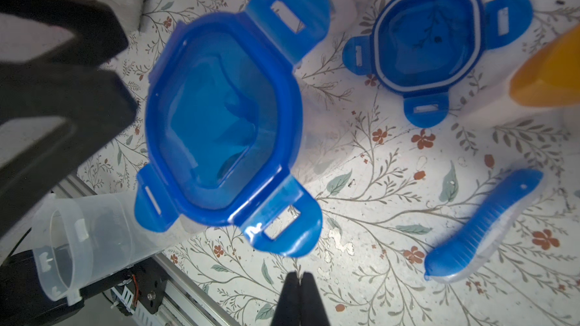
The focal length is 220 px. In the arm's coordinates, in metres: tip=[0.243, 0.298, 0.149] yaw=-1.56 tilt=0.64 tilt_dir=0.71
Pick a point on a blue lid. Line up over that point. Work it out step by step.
Blue lid: pixel (225, 106)
Spot straight below the gripper: (359, 219)
Gap right in the picture ~ -0.028 m
Gap up in the picture ~ 0.071 m
Picture right, in the arm's axes = (cos(yaw), sin(yaw)) = (cos(-1.56), sin(-1.56)) = (0.011, -1.000)
Picture up, in the arm's axes = (-sin(yaw), cos(yaw)) = (1.000, 0.011)
Move = gap right * picture right + gap up * picture up = -0.028 * (0.011, -1.000) + 0.071 * (1.000, 0.011) = (0.071, 0.029) m
New position = tip + move = (0.243, 0.298) + (0.071, 0.029) = (0.314, 0.327) m
Distance to move = sqrt(0.071**2 + 0.029**2) = 0.077 m
Lined up before moving (within 0.02 m)? 0.077 >= 0.02, so no
